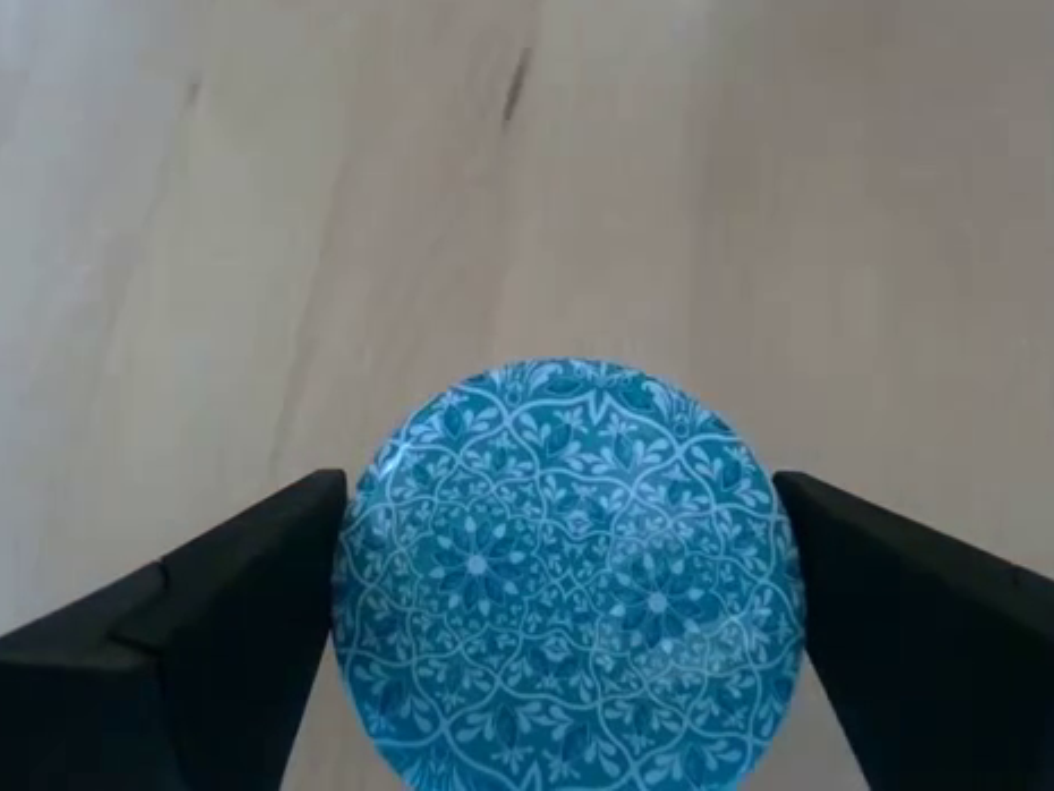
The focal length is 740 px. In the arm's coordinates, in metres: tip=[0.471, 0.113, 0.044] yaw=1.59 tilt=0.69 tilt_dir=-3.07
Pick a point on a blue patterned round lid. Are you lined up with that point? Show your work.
Blue patterned round lid: pixel (572, 565)
Spot straight below the gripper: (569, 504)
Gap right in the image ≈ -0.001 m
Gap up in the image ≈ -0.009 m
Image right, in the arm's axes = (cos(yaw), sin(yaw)) = (cos(1.59), sin(1.59)) = (-0.019, 1.000)
Image up, in the arm's axes = (-sin(yaw), cos(yaw)) = (-1.000, -0.019)
Move = gap right × image right + gap up × image up = -0.001 × (-0.019, 1.000) + (-0.009) × (-1.000, -0.019) = (0.009, -0.001) m
New position = tip + move = (0.471, 0.113) + (0.009, -0.001) = (0.480, 0.112) m
Length of the move = √(0.009² + (-0.001)²) = 0.009 m
Lined up (within 0.02 m)? 0.009 < 0.02, so yes
